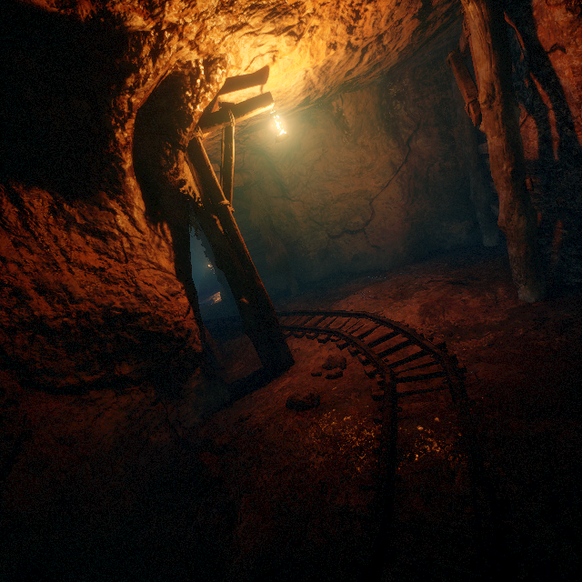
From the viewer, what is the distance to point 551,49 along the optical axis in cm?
325

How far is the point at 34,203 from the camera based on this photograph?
2941 mm

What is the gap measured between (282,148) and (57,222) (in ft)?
20.3

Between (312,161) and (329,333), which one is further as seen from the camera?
(312,161)

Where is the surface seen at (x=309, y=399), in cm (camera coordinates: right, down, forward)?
(24, 141, 378)

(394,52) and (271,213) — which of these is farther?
(271,213)

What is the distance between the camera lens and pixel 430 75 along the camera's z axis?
268 inches

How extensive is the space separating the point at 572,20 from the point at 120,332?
514 centimetres

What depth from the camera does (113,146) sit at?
10.7ft

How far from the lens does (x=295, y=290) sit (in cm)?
974

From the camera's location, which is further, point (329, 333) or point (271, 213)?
point (271, 213)

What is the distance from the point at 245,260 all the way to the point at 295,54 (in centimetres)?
302

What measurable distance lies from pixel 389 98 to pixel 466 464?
7942mm

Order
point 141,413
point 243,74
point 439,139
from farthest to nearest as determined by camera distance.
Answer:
point 439,139
point 243,74
point 141,413

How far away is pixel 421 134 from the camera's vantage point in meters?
7.36

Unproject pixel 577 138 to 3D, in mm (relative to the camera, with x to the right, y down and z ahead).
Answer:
(3499, -1858, 3549)

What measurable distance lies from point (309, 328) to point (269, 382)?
1.51m

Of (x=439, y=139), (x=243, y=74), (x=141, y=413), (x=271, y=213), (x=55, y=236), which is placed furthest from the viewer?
(x=271, y=213)

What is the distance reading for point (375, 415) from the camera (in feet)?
10.8

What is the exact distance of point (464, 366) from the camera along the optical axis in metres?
3.48

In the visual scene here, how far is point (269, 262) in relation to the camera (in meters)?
9.59

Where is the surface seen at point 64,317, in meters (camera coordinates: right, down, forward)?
(-2.33, 0.28, 2.99)

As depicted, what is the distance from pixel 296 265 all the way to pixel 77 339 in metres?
7.82
